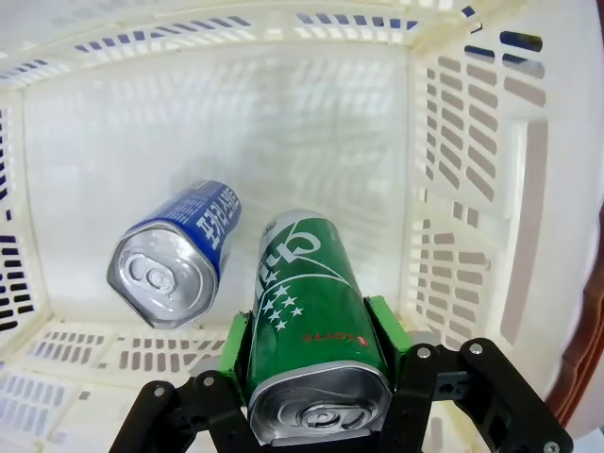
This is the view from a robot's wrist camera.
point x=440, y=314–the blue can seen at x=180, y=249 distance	17.6 centimetres
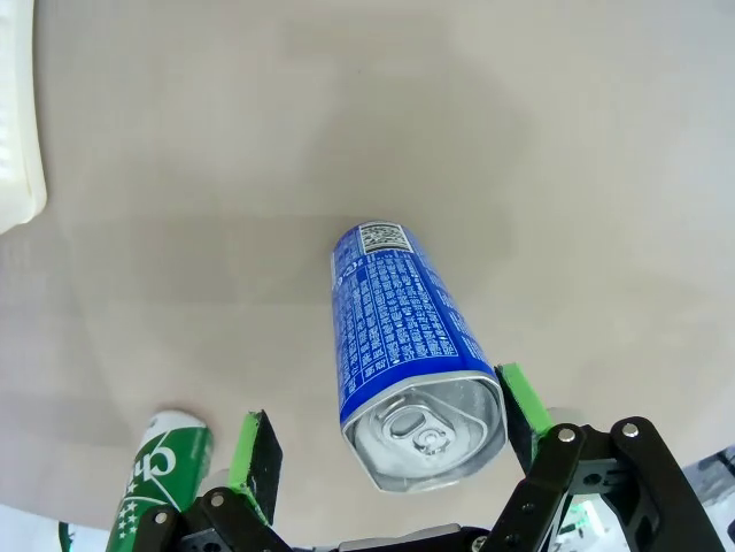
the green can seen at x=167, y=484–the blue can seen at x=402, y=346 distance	18.2 centimetres
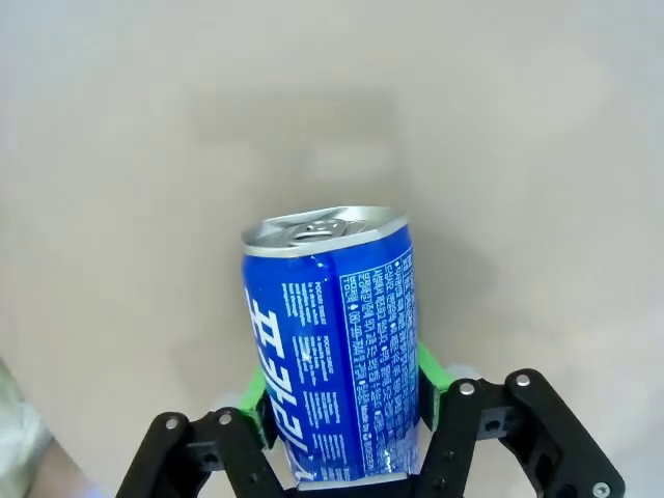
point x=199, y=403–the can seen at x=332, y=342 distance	11.4 centimetres
